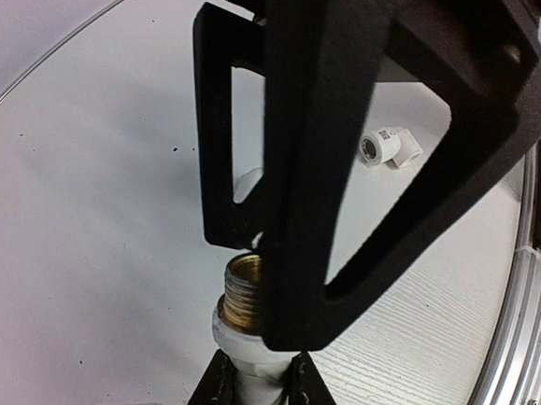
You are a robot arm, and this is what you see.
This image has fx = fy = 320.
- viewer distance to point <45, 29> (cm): 38
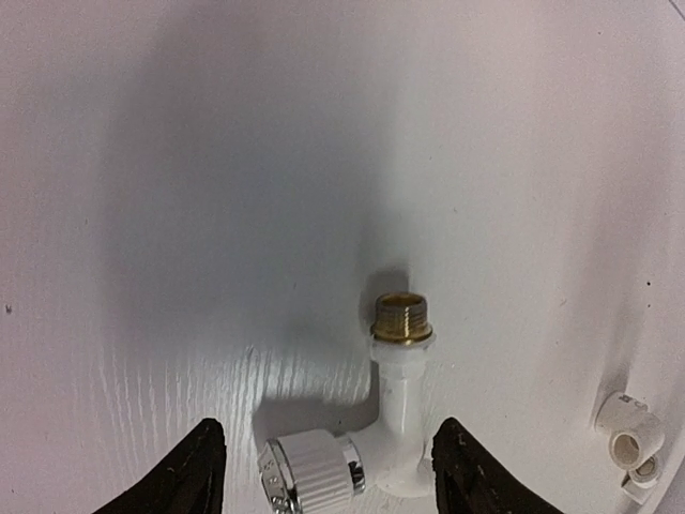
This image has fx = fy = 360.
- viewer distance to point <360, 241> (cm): 15
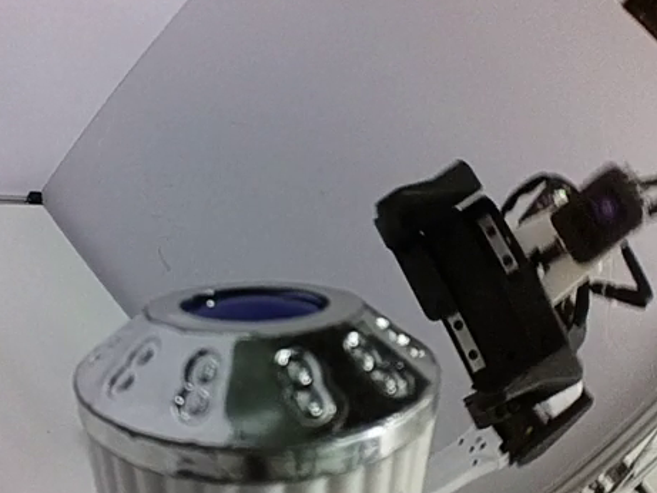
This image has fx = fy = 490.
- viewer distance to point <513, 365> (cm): 25
